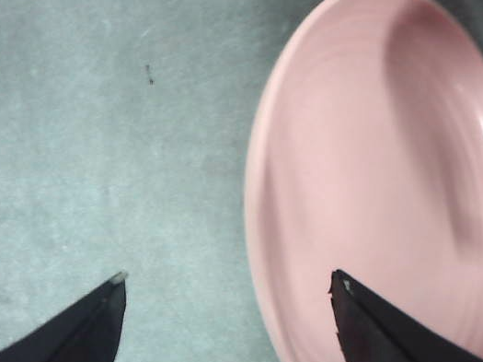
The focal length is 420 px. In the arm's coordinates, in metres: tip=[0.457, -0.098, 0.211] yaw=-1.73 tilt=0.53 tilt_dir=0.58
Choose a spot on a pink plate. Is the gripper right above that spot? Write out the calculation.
Pink plate: pixel (382, 174)
Where the gripper would land: (286, 255)
Offset right in the image ≈ 0.038 m
Offset up in the image ≈ 0.037 m
Image right, in the arm's axes = (cos(yaw), sin(yaw)) = (cos(-1.73), sin(-1.73)) = (-0.159, -0.987)
Image up, in the arm's axes = (-sin(yaw), cos(yaw)) = (0.987, -0.159)
Move = offset right * image right + offset up * image up = 0.038 * (-0.159, -0.987) + 0.037 * (0.987, -0.159) = (0.030, -0.043) m
New position = tip + move = (0.457, -0.098) + (0.030, -0.043) = (0.487, -0.141) m
Distance to move = sqrt(0.030^2 + (-0.043)^2) = 0.052 m
Lined up (within 0.02 m)? 0.052 >= 0.02, so no
